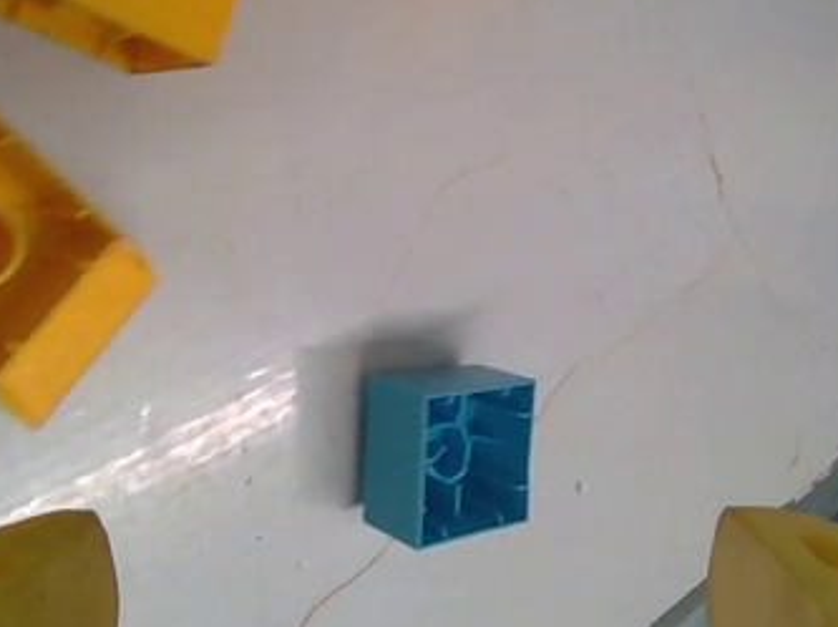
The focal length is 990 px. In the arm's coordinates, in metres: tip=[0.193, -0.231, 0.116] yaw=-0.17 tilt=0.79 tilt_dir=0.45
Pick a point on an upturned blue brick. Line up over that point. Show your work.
Upturned blue brick: pixel (449, 454)
Spot straight below the gripper: (77, 404)
Offset right in the image ≈ 0.086 m
Offset up in the image ≈ -0.026 m
Image right, in the arm's axes = (cos(yaw), sin(yaw)) = (cos(-0.17), sin(-0.17)) = (0.986, -0.169)
Image up, in the arm's axes = (-sin(yaw), cos(yaw)) = (0.169, 0.986)
Move = offset right × image right + offset up × image up = 0.086 × (0.986, -0.169) + (-0.026) × (0.169, 0.986) = (0.080, -0.040) m
New position = tip + move = (0.193, -0.231) + (0.080, -0.040) = (0.273, -0.271) m
Length of the move = √(0.080² + (-0.040)²) = 0.089 m
Lined up to begin with (within 0.02 m)? 0.089 ≥ 0.02, so no
